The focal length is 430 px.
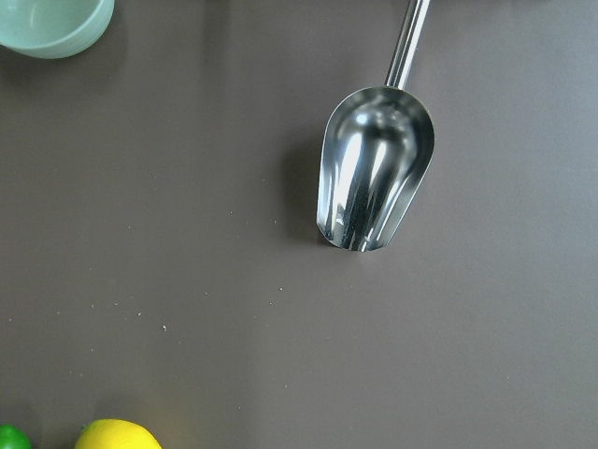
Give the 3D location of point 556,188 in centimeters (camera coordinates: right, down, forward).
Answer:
(24.4, -3.3, 41.1)

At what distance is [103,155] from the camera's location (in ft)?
1.396

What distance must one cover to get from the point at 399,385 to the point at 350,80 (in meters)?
0.294

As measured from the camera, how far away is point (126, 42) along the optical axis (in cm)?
44.2

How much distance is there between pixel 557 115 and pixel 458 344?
0.243 meters

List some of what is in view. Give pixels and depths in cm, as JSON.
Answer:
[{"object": "steel scoop", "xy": [374, 178], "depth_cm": 39.5}]

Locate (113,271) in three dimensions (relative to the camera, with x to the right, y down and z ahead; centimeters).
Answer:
(-17.6, 4.6, 40.9)

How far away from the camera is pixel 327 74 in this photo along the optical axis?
0.433 metres

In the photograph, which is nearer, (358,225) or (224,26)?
(358,225)

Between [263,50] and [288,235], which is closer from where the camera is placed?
[288,235]

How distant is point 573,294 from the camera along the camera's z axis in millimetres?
397

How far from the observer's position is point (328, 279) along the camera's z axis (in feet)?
1.323

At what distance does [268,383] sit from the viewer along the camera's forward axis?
39.1cm

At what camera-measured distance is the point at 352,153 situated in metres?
0.396

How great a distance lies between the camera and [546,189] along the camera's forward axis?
0.411m

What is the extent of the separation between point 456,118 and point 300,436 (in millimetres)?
332

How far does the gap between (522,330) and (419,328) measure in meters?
0.094
